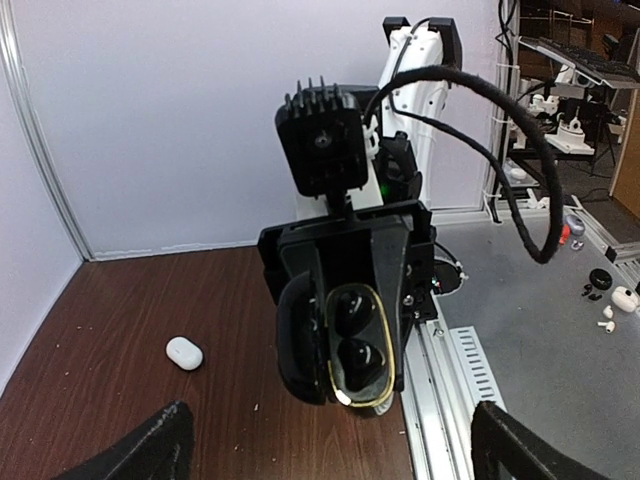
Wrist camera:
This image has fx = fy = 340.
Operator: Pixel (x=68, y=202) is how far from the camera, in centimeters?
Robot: 66.0
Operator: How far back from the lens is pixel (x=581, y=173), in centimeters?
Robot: 258.2
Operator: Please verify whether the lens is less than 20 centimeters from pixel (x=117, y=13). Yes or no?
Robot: no
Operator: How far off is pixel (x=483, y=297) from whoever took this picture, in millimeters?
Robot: 506
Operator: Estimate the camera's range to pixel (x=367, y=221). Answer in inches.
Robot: 7.3
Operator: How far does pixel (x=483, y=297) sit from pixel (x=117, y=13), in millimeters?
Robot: 839
